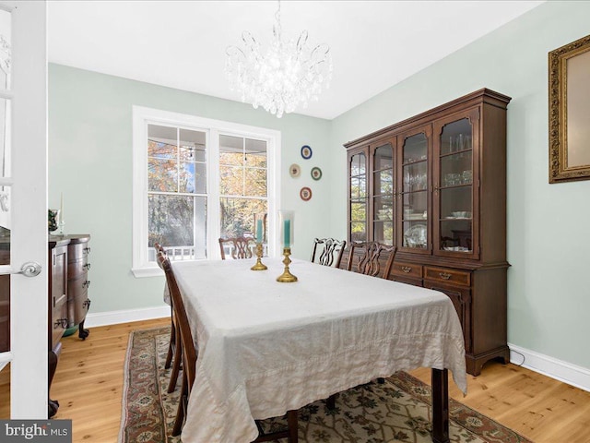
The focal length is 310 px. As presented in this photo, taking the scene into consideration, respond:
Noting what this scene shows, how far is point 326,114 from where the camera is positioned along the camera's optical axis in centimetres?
457

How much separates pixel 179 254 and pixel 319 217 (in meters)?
2.05

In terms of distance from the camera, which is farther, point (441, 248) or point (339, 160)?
point (339, 160)

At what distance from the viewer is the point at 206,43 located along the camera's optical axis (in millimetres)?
2816

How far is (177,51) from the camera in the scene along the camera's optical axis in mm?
2918

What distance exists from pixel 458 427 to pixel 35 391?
1.91 meters

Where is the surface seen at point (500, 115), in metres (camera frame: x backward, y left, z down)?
(-2.44, -1.63, -0.84)

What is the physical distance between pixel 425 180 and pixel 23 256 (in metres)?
2.80

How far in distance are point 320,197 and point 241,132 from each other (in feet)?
4.90

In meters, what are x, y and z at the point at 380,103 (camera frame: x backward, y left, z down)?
(-3.84, -1.07, -1.47)

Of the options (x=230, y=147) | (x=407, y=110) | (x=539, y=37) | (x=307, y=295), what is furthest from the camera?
(x=230, y=147)

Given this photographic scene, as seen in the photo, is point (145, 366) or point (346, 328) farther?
point (145, 366)

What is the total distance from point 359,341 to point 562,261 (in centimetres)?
194

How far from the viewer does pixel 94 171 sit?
328cm

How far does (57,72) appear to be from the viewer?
313 cm

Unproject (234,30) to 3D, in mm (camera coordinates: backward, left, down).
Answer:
(-2637, 519, -1636)

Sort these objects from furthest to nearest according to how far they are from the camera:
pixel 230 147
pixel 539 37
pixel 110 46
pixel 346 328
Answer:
1. pixel 230 147
2. pixel 110 46
3. pixel 539 37
4. pixel 346 328

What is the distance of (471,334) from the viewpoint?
2.26 metres

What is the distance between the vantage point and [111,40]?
274cm

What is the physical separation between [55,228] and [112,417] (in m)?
1.57

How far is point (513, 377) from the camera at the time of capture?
2.20m

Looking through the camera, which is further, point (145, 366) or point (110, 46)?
point (110, 46)

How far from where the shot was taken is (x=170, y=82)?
3535mm
